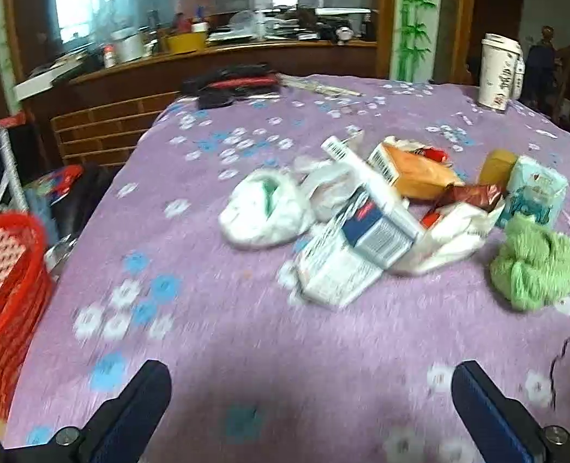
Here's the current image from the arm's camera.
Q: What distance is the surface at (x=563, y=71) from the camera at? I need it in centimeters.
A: approximately 196.2 cm
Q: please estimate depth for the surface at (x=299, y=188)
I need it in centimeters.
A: approximately 26.2 cm
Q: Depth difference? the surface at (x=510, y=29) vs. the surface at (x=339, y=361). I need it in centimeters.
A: approximately 309.1 cm
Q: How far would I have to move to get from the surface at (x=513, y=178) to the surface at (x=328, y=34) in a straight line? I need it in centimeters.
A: approximately 74.7 cm
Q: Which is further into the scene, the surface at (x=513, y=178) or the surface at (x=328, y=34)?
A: the surface at (x=328, y=34)
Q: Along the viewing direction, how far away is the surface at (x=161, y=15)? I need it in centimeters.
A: approximately 86.9 cm
